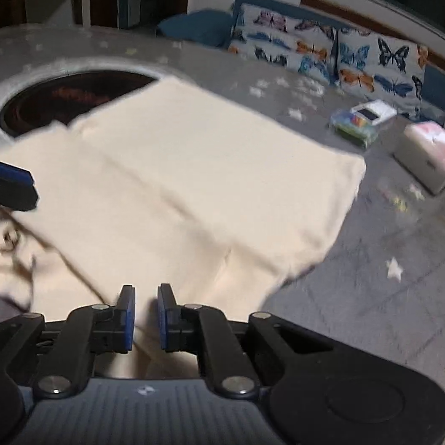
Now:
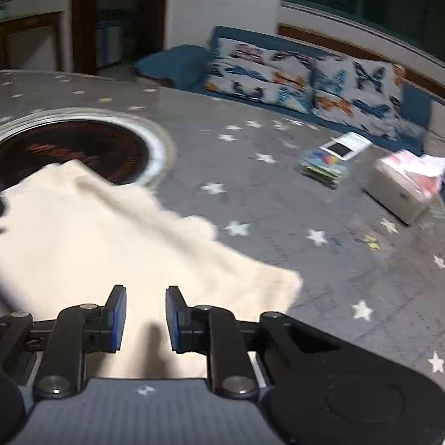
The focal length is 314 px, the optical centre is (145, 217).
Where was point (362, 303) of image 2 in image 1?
[394, 261]
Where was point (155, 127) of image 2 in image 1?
[182, 76]
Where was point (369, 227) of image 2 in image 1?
[398, 190]
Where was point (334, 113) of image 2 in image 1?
[356, 87]
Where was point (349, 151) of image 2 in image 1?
[376, 117]
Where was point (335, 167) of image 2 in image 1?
[364, 130]
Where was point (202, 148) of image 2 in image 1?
[233, 100]
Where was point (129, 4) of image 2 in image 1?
out of view
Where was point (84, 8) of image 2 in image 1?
out of view
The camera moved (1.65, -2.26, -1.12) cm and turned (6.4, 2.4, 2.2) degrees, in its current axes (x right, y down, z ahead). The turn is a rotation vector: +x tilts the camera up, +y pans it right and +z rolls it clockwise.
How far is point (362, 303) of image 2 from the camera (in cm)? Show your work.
Same point in image 1: (394, 261)
Lens distortion: too large to triangulate
Depth by eye ≈ 22.3 cm
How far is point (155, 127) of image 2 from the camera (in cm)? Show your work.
Same point in image 1: (182, 76)
Lens distortion: too large to triangulate
Depth by eye ≈ 47.2 cm
